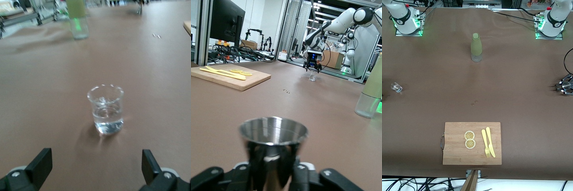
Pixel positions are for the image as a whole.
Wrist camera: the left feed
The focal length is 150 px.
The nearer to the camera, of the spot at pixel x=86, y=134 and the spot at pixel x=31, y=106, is the spot at pixel x=86, y=134.
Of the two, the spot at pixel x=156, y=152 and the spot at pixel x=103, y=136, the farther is the spot at pixel x=103, y=136.
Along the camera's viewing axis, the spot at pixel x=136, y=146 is 20.4 centimetres out.
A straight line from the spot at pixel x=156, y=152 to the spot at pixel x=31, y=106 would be 24.3 centimetres long.
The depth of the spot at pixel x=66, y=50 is 57.0 centimetres.
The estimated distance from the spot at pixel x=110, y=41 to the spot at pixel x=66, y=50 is 17.2 centimetres.
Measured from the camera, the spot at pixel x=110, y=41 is 59.6 centimetres away.
